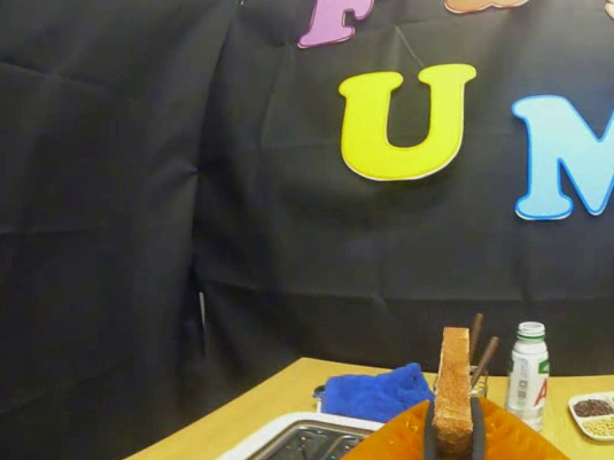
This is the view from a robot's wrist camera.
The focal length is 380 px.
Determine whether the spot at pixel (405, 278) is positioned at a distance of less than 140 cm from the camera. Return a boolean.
true
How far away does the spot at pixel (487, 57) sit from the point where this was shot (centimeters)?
roughly 70.2 cm
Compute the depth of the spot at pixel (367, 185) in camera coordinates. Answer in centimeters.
roughly 80.1 cm
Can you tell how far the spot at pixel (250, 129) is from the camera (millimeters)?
roughly 983 mm
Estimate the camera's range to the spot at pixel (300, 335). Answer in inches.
roughly 34.2 in
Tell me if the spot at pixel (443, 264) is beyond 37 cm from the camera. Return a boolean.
true
